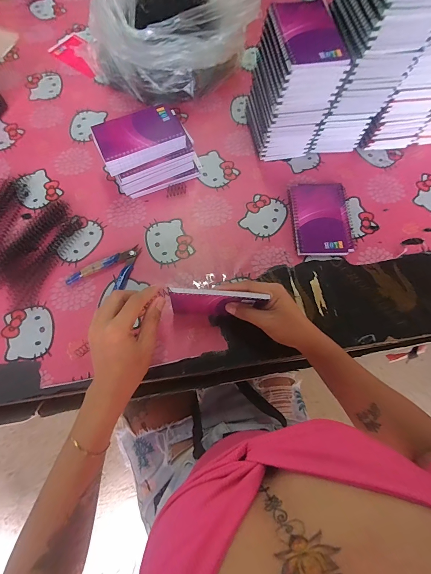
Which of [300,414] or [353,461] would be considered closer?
[353,461]

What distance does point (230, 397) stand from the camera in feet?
2.033

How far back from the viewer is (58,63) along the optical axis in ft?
2.046

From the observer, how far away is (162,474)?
1.721 ft

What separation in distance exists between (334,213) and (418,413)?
1.037 ft

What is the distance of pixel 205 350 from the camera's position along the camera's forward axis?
1.466 feet

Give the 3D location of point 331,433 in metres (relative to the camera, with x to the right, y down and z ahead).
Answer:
(0.106, 0.133, 0.286)

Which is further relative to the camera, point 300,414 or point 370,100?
point 300,414

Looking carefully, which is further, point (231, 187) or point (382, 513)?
point (231, 187)

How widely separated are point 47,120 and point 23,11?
1.231ft

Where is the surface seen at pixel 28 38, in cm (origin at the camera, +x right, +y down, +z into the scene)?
(-42.7, -56.8, 65.0)

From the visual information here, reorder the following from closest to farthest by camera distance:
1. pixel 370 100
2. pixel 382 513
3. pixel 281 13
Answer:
pixel 382 513 → pixel 281 13 → pixel 370 100

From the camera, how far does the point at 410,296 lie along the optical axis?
497mm

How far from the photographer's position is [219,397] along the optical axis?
0.627 metres

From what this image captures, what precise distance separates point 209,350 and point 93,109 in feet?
1.744

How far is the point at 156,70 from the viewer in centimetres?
52.9

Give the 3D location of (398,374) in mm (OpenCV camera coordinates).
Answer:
(784, 372, 1343)

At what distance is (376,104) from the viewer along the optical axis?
0.487m

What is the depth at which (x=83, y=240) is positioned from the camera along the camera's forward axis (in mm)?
491

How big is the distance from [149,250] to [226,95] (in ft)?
1.256

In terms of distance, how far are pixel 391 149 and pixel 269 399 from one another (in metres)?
0.536

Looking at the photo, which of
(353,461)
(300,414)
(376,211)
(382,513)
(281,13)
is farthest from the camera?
(300,414)

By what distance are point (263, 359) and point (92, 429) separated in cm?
24.2
